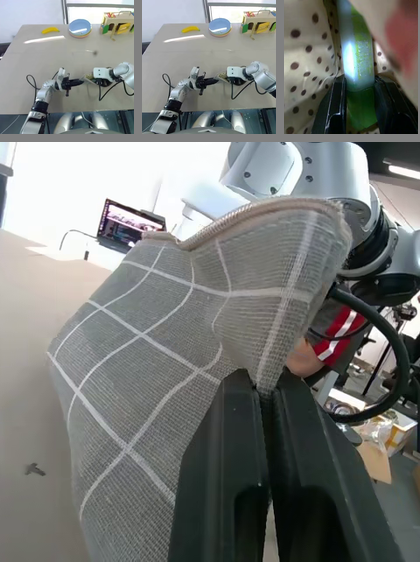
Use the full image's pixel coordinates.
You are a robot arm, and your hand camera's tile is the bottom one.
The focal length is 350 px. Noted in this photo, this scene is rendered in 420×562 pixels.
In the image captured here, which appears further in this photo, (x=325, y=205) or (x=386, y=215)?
(x=386, y=215)

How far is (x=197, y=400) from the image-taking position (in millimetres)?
119

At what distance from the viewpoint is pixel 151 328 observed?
167mm

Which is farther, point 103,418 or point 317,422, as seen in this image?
point 103,418

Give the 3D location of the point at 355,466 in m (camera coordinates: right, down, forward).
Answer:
(0.027, 0.021, 0.062)

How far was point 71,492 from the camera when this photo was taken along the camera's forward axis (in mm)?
133

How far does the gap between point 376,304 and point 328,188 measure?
159mm

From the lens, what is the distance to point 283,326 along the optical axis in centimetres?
8.6

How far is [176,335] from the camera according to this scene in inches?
5.97

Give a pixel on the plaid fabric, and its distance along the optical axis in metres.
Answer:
(171, 370), 0.138 metres

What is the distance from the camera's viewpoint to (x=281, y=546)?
0.219 ft

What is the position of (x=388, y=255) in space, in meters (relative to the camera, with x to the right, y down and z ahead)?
(0.167, -0.090, 0.313)

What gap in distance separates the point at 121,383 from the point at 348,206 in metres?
0.21

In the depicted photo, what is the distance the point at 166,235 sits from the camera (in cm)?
21.0

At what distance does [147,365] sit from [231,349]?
5.0 centimetres

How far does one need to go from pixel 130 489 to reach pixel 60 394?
0.287ft

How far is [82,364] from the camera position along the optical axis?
7.11 inches

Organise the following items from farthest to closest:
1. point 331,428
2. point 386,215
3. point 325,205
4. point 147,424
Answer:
1. point 386,215
2. point 147,424
3. point 325,205
4. point 331,428
